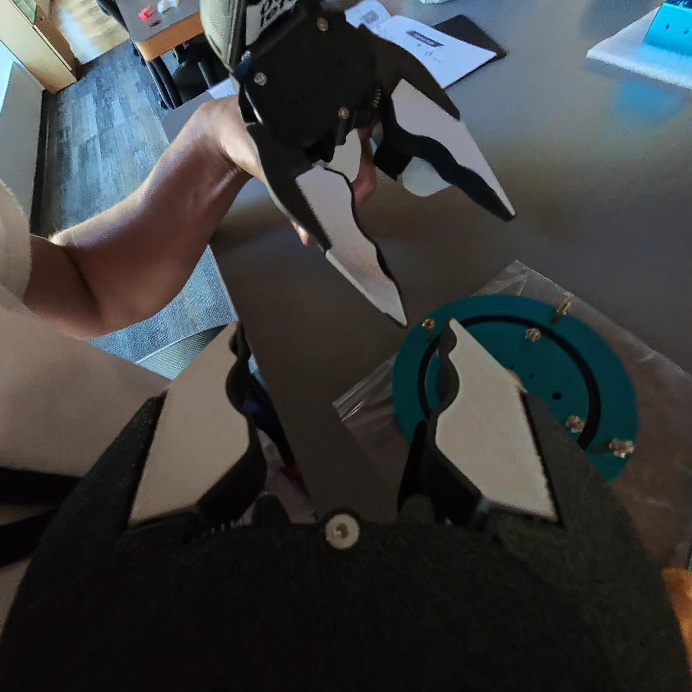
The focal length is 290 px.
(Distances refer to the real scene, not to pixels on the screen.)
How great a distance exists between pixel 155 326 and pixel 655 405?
162.3cm

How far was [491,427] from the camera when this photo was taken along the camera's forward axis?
0.248ft

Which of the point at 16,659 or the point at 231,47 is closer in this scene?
the point at 16,659

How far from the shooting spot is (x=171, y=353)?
0.41 metres

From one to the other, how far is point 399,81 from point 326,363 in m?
0.18

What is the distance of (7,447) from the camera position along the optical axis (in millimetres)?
135

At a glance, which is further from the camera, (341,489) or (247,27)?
(341,489)

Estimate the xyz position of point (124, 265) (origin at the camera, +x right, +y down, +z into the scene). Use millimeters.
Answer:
(-212, -77, 278)

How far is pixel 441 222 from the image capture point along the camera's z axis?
252 mm

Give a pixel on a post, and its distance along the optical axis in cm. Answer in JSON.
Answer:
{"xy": [428, 324], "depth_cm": 18.5}

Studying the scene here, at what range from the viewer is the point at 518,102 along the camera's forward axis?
29.2cm

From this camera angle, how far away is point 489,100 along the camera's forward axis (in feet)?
0.99

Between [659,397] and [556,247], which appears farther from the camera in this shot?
[556,247]

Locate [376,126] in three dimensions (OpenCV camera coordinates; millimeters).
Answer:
(19, -136, 180)

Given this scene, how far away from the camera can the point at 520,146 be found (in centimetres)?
26.7

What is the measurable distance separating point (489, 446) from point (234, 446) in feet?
0.20

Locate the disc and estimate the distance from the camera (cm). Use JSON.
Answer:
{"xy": [561, 374], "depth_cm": 15.7}

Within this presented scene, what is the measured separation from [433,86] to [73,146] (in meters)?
3.65

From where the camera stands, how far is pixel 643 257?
198 millimetres
